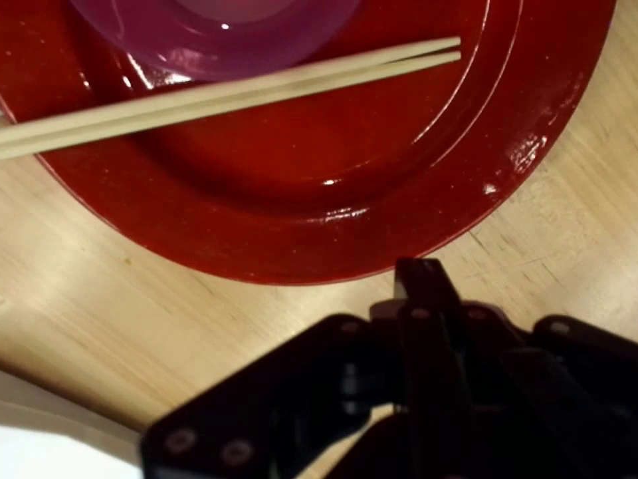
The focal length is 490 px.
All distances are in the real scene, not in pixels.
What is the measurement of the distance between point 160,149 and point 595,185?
0.220 m

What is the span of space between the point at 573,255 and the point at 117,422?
297mm

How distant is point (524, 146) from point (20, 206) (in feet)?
0.819

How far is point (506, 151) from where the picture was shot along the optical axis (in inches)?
8.52

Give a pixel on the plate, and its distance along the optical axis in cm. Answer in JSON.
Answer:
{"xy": [240, 233], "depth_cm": 23.3}

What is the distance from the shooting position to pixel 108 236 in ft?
0.863

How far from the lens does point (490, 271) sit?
27.3 cm

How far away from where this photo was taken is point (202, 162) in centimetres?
23.3

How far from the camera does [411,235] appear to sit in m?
0.230

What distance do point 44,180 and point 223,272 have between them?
0.104 meters

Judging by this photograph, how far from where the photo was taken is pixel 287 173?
0.236 m

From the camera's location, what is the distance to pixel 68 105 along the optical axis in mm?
212

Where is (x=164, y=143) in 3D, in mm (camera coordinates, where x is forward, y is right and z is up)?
(228, -72, 45)

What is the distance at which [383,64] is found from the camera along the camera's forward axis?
211 millimetres

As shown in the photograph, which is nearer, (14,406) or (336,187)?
(336,187)

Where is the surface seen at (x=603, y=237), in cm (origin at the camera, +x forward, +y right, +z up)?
(26.4, 15.7, 0.1)

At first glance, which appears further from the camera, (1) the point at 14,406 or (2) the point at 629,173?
(1) the point at 14,406

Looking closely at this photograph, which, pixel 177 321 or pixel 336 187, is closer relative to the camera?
pixel 336 187
